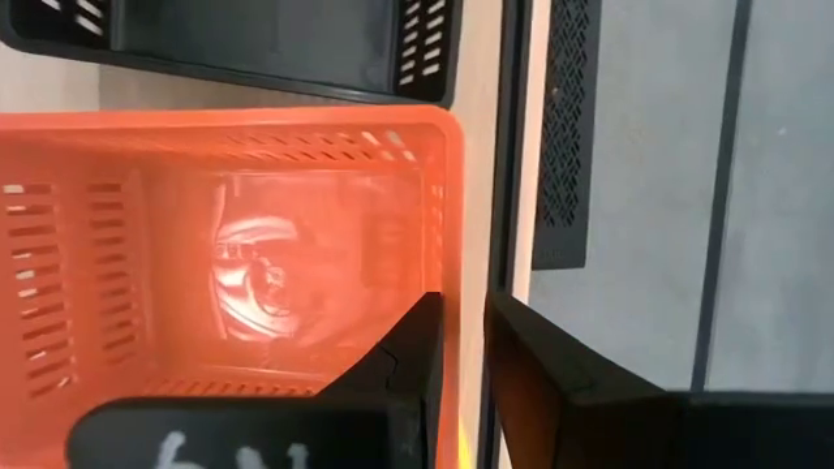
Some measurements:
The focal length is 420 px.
In a straight line, how far is the black basket at <366, 51> from the fingertips? (Unit: mm) Just the number. 174
How far ahead of your fingertips is the red-orange basket at <230, 239>, counting only the way the gripper faces? (Unit: mm) Just the number. 76
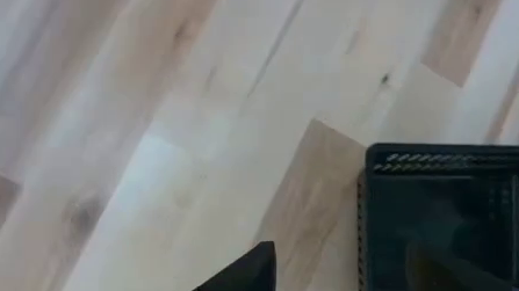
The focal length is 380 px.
In a straight line, how far is the black basket at <490, 202> from the fingertips? (Unit: mm) Just the number. 220
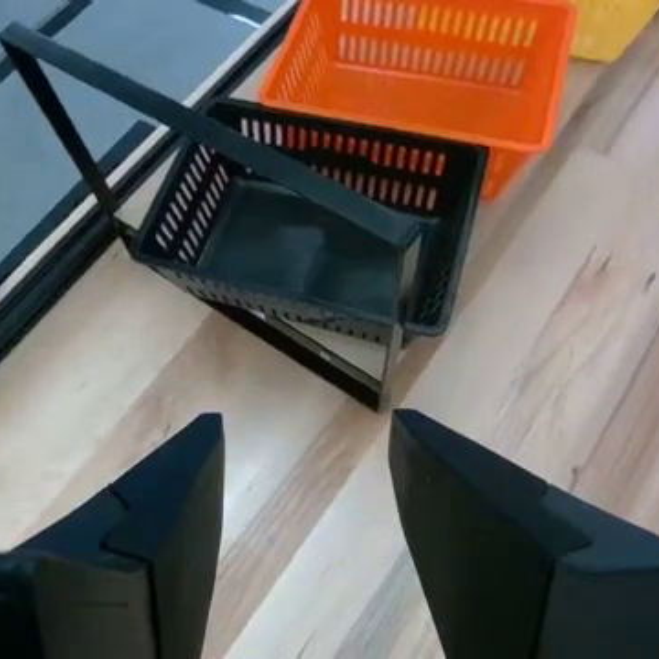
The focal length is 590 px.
In a straight line, how far is the yellow basket at <608, 37> from the fingertips? (Unit: mm) Just the number. 417
